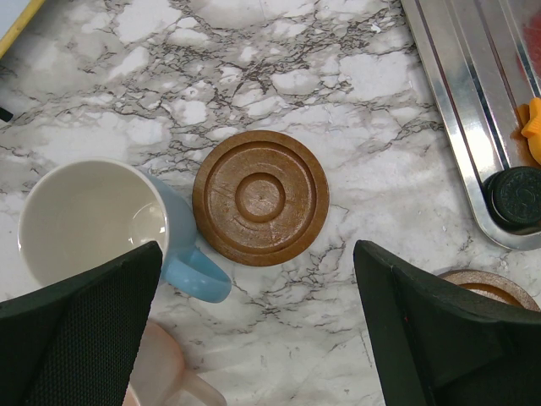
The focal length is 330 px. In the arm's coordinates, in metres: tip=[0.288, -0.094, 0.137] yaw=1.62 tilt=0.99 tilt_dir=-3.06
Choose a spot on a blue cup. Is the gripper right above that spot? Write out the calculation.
Blue cup: at (94, 222)
Where the gripper would land: (270, 246)
Error right in the image ≈ -0.119 m
Error up in the image ≈ 0.018 m
Image right, in the arm's axes = (cos(yaw), sin(yaw)) = (cos(1.62), sin(1.62)) = (-0.049, 0.999)
Image up, in the arm's axes = (-sin(yaw), cos(yaw)) = (-0.999, -0.049)
Move = error right * image right + error up * image up = -0.119 * (-0.049, 0.999) + 0.018 * (-0.999, -0.049) = (-0.012, -0.120) m
New position = tip + move = (0.288, -0.094) + (-0.012, -0.120) = (0.276, -0.214) m
Distance to move = sqrt((-0.012)^2 + (-0.120)^2) = 0.121 m
Lined up (within 0.02 m)? 0.121 >= 0.02, so no
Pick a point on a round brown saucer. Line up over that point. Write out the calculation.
Round brown saucer: at (260, 197)
Where the gripper would land: (270, 246)
Error right in the image ≈ -0.008 m
Error up in the image ≈ 0.039 m
Image right, in the arm's axes = (cos(yaw), sin(yaw)) = (cos(1.62), sin(1.62)) = (-0.049, 0.999)
Image up, in the arm's axes = (-sin(yaw), cos(yaw)) = (-0.999, -0.049)
Move = error right * image right + error up * image up = -0.008 * (-0.049, 0.999) + 0.039 * (-0.999, -0.049) = (-0.039, -0.010) m
New position = tip + move = (0.288, -0.094) + (-0.039, -0.010) = (0.249, -0.104) m
Distance to move = sqrt((-0.039)^2 + (-0.010)^2) = 0.040 m
Lined up already (within 0.02 m)? 0.040 >= 0.02, so no
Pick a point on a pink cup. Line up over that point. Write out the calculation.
Pink cup: at (161, 372)
Where the gripper would land: (270, 246)
Error right in the image ≈ -0.070 m
Error up in the image ≈ -0.083 m
Image right, in the arm's axes = (cos(yaw), sin(yaw)) = (cos(1.62), sin(1.62)) = (-0.049, 0.999)
Image up, in the arm's axes = (-sin(yaw), cos(yaw)) = (-0.999, -0.049)
Move = error right * image right + error up * image up = -0.070 * (-0.049, 0.999) + (-0.083) * (-0.999, -0.049) = (0.086, -0.066) m
New position = tip + move = (0.288, -0.094) + (0.086, -0.066) = (0.374, -0.160) m
Distance to move = sqrt(0.086^2 + (-0.066)^2) = 0.108 m
Lined up already (within 0.02 m)? 0.108 >= 0.02, so no
